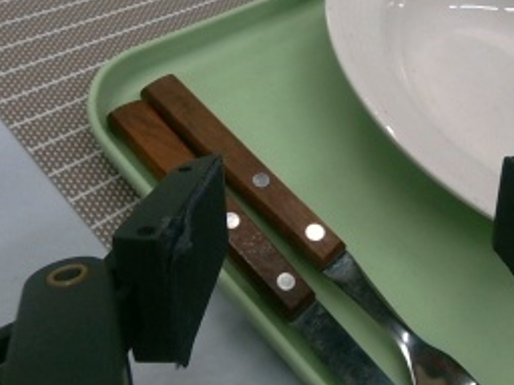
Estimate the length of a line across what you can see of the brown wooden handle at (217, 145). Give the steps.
True size ≈ 9.8 cm
Edges: (153, 82), (333, 259)
Size in the image = √((333 - 153)² + (259 - 82)²) = 252 px
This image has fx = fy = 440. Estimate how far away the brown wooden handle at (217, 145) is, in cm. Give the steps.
Depth = focal length · true size / size in the image = 440 · 9.8 / 252 = 17.1 cm
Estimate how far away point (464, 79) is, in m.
0.239
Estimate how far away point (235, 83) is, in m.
0.195
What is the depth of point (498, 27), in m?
0.262
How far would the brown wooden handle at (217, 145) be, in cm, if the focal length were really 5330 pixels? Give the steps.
Depth = focal length · true size / size in the image = 5330 · 9.8 / 252 = 207.3 cm
